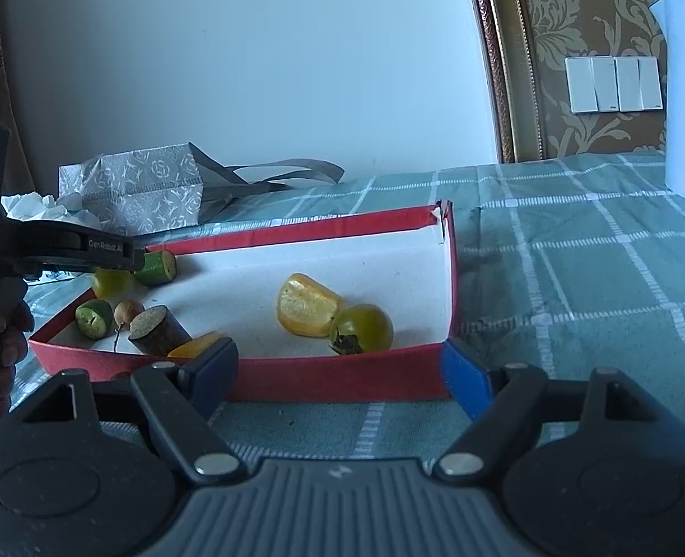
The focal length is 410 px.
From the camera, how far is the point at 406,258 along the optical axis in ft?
1.11

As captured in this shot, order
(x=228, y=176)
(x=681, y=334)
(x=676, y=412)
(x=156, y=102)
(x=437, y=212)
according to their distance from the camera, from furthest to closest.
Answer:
(x=156, y=102) → (x=228, y=176) → (x=437, y=212) → (x=681, y=334) → (x=676, y=412)

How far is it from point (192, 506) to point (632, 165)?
1.885ft

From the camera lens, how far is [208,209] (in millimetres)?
567

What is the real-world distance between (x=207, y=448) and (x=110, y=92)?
1.04 metres

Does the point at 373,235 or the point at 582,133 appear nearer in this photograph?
the point at 373,235

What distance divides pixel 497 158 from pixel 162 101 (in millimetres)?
708

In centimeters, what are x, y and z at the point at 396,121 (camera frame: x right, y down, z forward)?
(9.8, -28.4, 71.7)

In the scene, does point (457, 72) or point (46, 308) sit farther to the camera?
point (457, 72)

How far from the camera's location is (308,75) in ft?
2.35

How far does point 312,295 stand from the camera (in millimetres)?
271

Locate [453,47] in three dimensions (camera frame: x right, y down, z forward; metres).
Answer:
(0.195, -0.396, 0.627)

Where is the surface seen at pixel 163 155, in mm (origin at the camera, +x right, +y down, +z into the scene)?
(-250, -168, 526)

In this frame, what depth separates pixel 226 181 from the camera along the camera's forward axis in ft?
2.02

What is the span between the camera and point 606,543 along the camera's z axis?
0.123 ft

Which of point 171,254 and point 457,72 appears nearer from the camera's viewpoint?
point 171,254

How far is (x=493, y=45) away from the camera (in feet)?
1.73

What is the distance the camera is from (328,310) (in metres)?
0.26

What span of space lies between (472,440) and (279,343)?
21.7 centimetres

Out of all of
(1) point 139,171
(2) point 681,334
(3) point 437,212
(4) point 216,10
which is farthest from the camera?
(4) point 216,10

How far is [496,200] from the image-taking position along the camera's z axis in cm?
42.5

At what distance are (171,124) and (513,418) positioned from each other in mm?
936

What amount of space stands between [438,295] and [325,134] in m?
0.56
